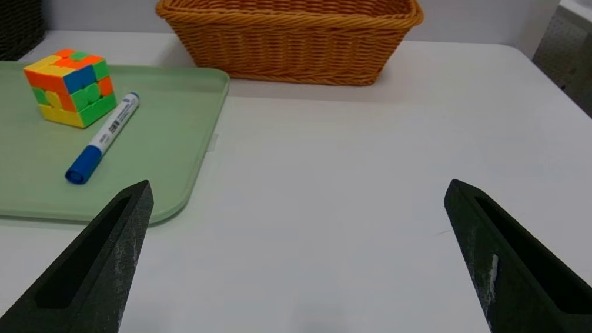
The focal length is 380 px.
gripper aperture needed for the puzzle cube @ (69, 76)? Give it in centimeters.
7.6 centimeters
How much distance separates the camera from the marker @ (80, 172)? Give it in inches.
12.3 inches
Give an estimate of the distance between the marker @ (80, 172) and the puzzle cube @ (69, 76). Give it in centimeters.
10.7 centimeters
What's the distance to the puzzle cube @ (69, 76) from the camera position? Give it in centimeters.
35.5 centimeters
